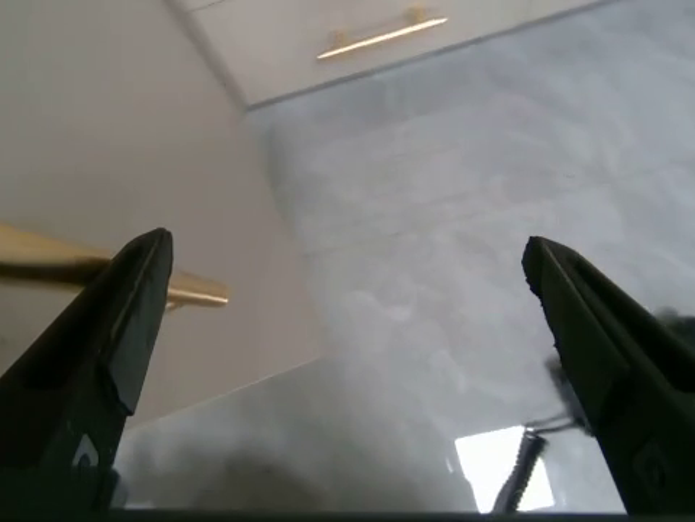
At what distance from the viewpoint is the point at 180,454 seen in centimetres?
74.0

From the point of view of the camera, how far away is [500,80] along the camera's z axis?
31.85 inches

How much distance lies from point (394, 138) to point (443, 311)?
11.80 inches

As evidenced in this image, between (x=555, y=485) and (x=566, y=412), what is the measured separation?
10.2cm

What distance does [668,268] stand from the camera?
74.1 cm

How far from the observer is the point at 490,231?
0.761 m

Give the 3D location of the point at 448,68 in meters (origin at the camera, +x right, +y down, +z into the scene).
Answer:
(0.171, -0.331, 0.819)

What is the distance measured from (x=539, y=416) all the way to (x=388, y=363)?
229 millimetres

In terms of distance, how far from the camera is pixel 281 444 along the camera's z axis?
72.9cm

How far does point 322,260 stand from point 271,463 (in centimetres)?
32.8

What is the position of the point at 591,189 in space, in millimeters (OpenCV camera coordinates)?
(385, -114, 769)

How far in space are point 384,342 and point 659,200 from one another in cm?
48.2

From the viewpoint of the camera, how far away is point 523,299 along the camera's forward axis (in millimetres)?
737

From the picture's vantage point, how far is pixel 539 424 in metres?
0.704

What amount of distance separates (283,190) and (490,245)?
35.0 centimetres

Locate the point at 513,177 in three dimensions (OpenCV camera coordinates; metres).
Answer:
(0.266, -0.135, 0.778)

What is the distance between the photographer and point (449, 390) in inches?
28.38

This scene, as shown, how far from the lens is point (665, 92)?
0.790 m
